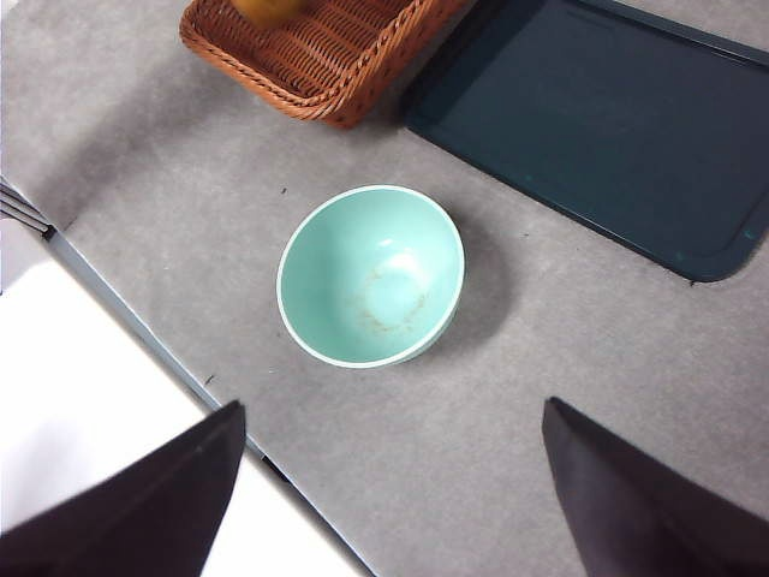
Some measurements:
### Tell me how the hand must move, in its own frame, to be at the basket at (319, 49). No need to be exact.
left by 7 centimeters, up by 9 centimeters and forward by 41 centimeters

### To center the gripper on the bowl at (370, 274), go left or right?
left

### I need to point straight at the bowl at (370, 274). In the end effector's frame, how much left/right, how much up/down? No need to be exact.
left by 2 centimeters and down by 6 centimeters

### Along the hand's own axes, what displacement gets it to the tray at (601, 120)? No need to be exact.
right by 14 centimeters, up by 4 centimeters and forward by 29 centimeters

